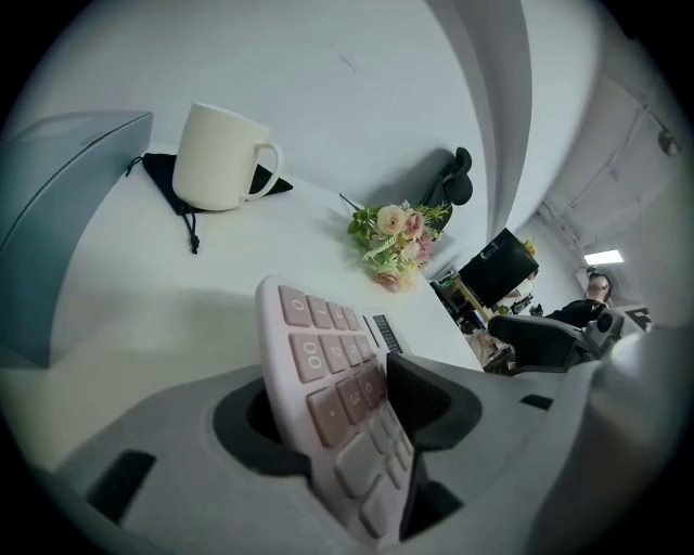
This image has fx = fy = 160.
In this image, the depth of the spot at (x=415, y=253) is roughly 24 centimetres.
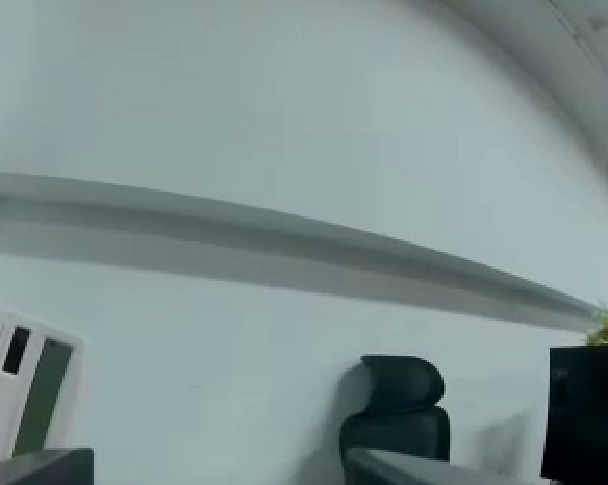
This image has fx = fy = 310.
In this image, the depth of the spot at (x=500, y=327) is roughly 140 centimetres.
